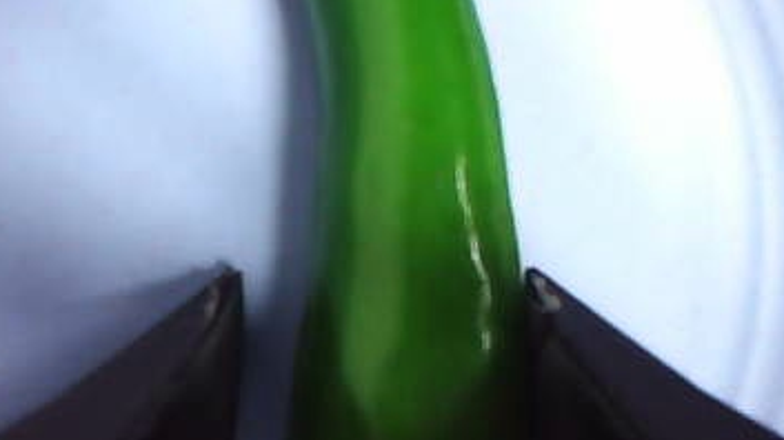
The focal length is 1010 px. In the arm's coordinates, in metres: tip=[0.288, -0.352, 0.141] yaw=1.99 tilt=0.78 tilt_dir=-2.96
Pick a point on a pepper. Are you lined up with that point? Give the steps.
Pepper: pixel (398, 125)
Where the gripper would land, going straight down: (380, 305)
Offset right in the picture: about -0.001 m
Offset up in the picture: about 0.020 m
Picture right, in the arm's axes = (cos(yaw), sin(yaw)) = (cos(1.99), sin(1.99)) = (-0.407, 0.913)
Picture up, in the arm's axes = (-sin(yaw), cos(yaw)) = (-0.913, -0.407)
Move = offset right * picture right + offset up * picture up = -0.001 * (-0.407, 0.913) + 0.020 * (-0.913, -0.407) = (-0.018, -0.009) m
New position = tip + move = (0.288, -0.352) + (-0.018, -0.009) = (0.270, -0.361) m
Distance to move = sqrt((-0.018)^2 + (-0.009)^2) = 0.02012 m
Lined up (within 0.02 m)? 0.02012 >= 0.02, so no
